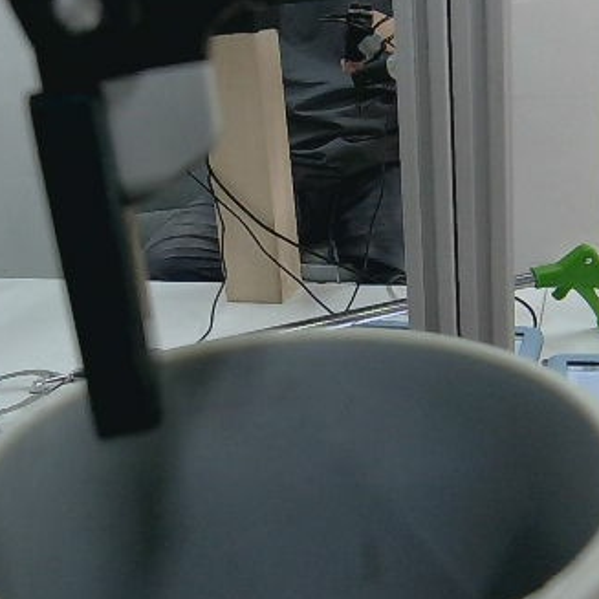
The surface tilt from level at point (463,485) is 78 degrees.
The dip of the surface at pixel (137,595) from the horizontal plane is 68 degrees.
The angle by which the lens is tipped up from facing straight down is 71 degrees.
